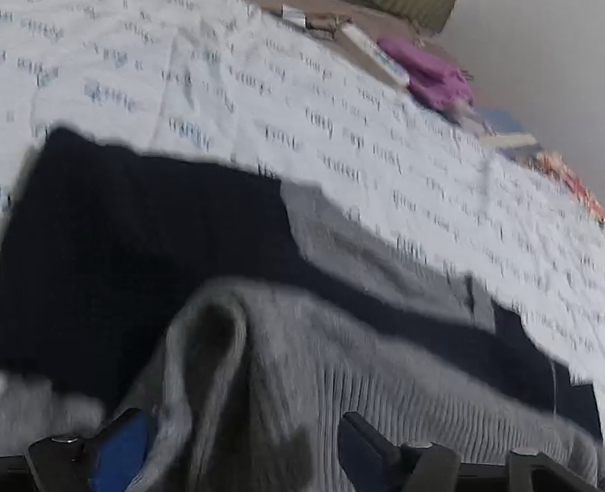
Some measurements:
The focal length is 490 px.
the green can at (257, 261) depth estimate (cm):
not in this picture
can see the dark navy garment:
yes
